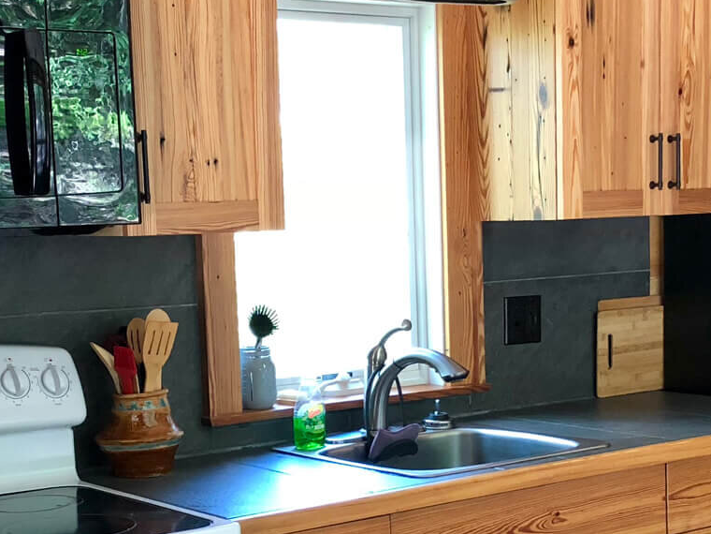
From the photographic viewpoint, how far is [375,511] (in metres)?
2.38

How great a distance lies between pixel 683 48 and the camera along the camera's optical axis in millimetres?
3196

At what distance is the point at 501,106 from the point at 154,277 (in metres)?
0.89

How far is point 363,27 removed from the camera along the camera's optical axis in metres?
3.20

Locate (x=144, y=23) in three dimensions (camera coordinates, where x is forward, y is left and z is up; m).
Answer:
(2.48, 0.36, 0.41)

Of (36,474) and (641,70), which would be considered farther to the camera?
(641,70)

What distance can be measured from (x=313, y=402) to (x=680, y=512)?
78cm

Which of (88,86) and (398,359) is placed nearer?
(88,86)

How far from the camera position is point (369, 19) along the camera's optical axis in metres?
3.19

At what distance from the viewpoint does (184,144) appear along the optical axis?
2535mm

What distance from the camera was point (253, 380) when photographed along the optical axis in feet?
9.71

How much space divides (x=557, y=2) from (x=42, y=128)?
1220 mm

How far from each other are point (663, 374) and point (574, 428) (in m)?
0.67

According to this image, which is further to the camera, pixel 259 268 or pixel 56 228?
pixel 259 268

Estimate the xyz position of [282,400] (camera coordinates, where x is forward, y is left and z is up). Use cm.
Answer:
(304, 15, -28)

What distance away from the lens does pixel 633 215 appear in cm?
319

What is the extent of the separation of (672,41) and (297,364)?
109 cm

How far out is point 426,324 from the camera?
10.8 ft

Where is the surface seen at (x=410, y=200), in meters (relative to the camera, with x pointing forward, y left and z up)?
(3.28, -0.13, 0.15)

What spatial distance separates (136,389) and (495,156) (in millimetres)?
1027

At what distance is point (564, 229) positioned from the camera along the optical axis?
3.47 m
